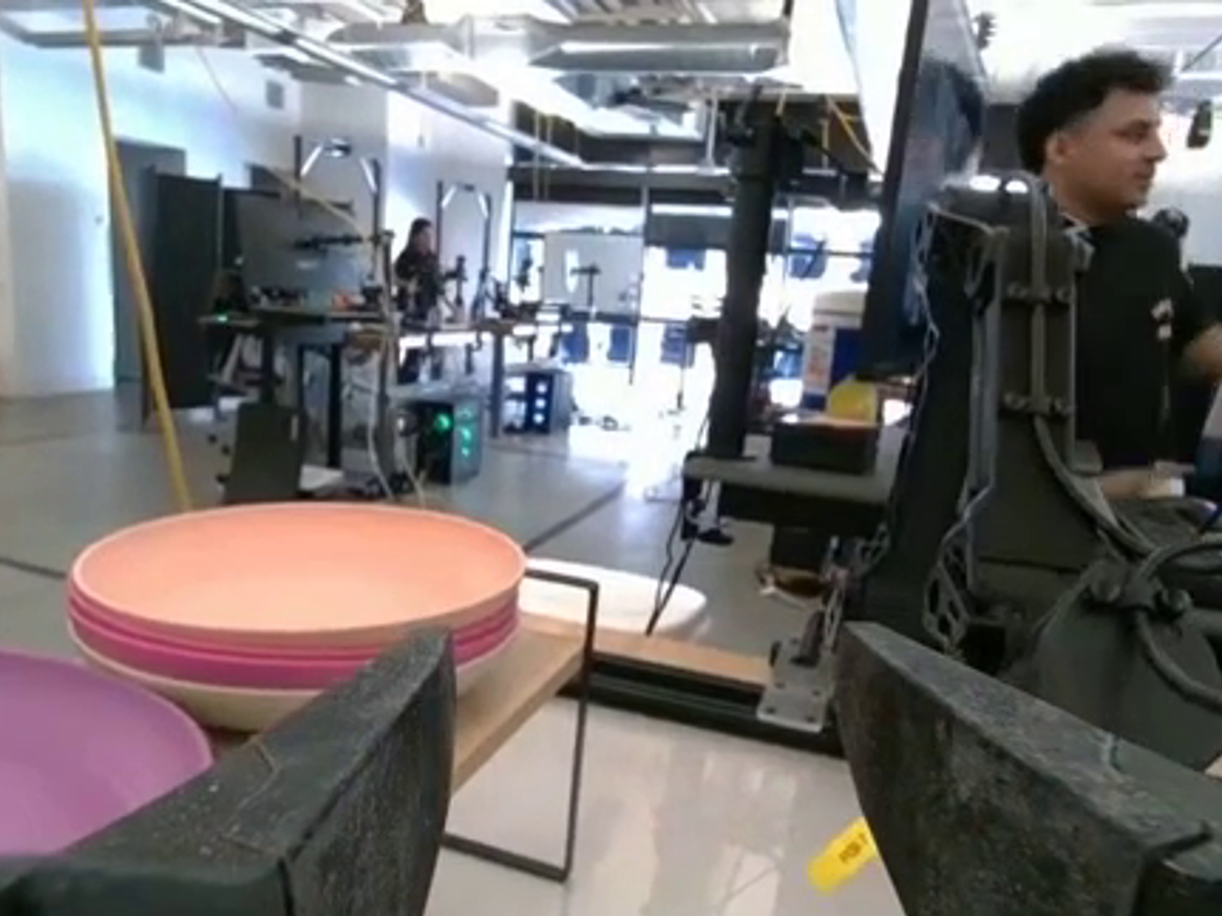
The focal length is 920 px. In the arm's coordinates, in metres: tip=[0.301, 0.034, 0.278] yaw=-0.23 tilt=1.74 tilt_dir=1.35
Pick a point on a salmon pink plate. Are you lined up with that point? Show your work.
Salmon pink plate: pixel (284, 577)
Going straight down, the gripper lands: below the picture
Error right in the picture ~ -0.143 m
Error up in the picture ~ 0.336 m
Picture right, in the arm's axes = (cos(yaw), sin(yaw)) = (cos(-0.23), sin(-0.23)) = (0.974, -0.228)
Picture up, in the arm's axes = (-sin(yaw), cos(yaw)) = (0.228, 0.974)
Move = error right * picture right + error up * picture up = -0.143 * (0.974, -0.228) + 0.336 * (0.228, 0.974) = (-0.063, 0.360) m
Goal = tip + move = (0.301, 0.034) + (-0.063, 0.360) = (0.238, 0.394) m
Distance to move = sqrt((-0.063)**2 + 0.360**2) = 0.365 m
Lined up (within 0.02 m)? 0.365 >= 0.02, so no
